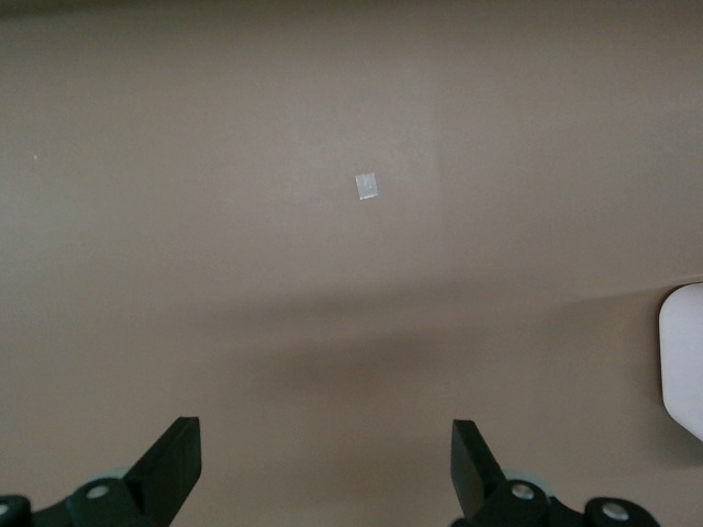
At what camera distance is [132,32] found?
0.48 metres

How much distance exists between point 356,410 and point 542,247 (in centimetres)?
30.8

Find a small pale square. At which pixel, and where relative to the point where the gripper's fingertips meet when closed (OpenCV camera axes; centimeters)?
(367, 187), offset (2.5, -15.8, 33.7)

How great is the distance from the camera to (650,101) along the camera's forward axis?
1.567 feet

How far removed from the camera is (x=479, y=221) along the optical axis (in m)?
0.51

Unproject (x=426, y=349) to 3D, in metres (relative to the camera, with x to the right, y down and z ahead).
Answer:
(0.090, 0.102, 0.536)

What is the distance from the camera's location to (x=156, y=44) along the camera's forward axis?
0.48 metres

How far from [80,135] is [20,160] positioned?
7.8cm

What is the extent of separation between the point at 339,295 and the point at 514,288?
0.21 m

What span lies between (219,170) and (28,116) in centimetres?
22.7

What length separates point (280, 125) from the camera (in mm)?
492

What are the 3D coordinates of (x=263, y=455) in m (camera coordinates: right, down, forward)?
(-0.121, 0.246, 0.559)

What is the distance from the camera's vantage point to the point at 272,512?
57.2 cm

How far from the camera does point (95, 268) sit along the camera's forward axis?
51.4 centimetres

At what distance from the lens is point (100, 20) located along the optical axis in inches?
18.82
